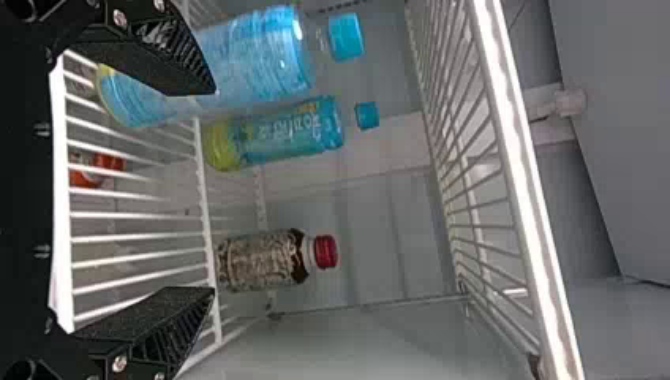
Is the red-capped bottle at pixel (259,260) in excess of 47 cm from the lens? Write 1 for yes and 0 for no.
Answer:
0
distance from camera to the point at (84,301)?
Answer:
About 53.2 cm.
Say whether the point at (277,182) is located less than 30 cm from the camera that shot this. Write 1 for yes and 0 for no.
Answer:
0
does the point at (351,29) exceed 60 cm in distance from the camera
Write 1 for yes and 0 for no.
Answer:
0
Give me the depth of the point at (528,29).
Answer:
I'd estimate 50.5 cm.
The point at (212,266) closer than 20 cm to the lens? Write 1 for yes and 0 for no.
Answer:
0
